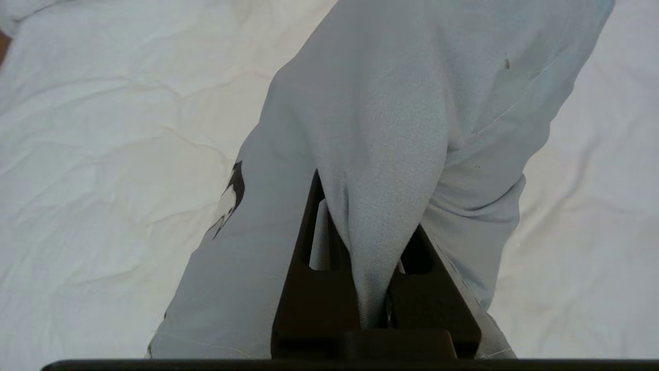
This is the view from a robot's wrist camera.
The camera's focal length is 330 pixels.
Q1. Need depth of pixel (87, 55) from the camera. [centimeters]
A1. 80

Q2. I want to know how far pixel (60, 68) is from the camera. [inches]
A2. 31

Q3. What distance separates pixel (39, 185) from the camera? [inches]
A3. 26

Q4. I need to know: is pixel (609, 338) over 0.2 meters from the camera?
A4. yes

